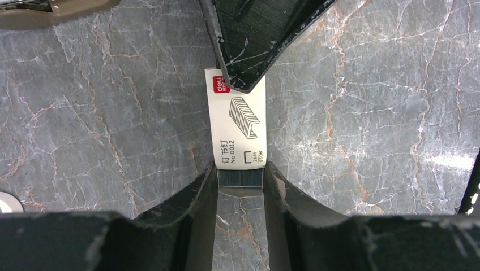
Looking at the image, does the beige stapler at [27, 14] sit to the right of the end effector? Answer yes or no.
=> No.
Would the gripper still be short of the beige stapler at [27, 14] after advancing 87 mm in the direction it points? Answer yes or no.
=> No.
